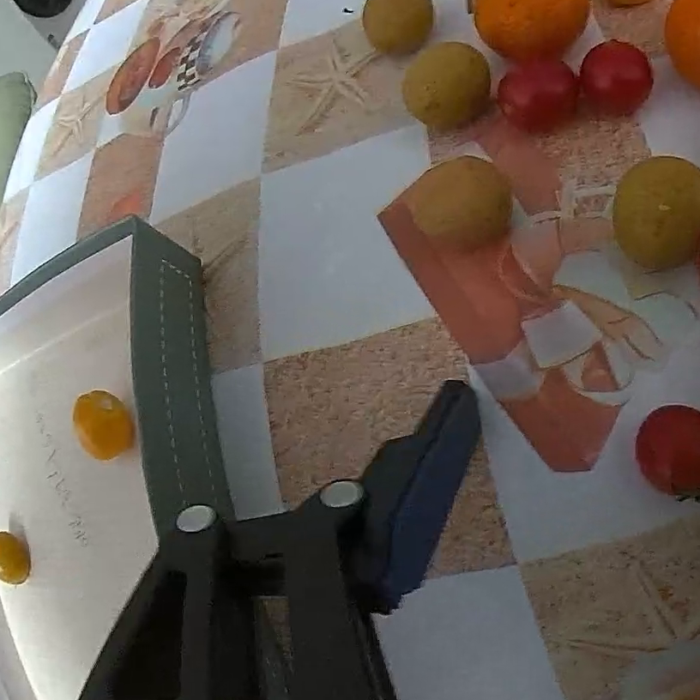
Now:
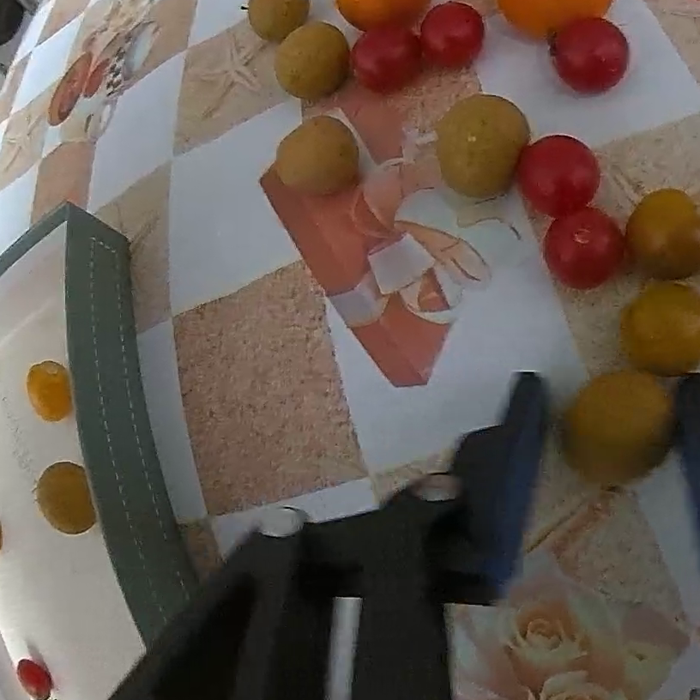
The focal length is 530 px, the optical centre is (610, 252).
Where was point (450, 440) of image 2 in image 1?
[619, 533]
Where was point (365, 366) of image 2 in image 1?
[517, 446]
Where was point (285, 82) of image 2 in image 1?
[416, 108]
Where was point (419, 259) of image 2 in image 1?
[584, 331]
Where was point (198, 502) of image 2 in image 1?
hidden
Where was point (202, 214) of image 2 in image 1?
[302, 246]
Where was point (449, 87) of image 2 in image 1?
[608, 134]
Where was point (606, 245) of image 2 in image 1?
out of view
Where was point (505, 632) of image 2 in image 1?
out of view
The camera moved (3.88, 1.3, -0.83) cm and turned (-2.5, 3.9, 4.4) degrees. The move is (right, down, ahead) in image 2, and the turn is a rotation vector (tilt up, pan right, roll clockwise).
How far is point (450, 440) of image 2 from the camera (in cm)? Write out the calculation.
Same point in image 1: (619, 533)
Lens distortion: too large to triangulate
Depth ≈ 12.3 cm
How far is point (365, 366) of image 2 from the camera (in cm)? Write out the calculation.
Same point in image 1: (517, 446)
Lens distortion: too large to triangulate
Depth ≈ 12.9 cm
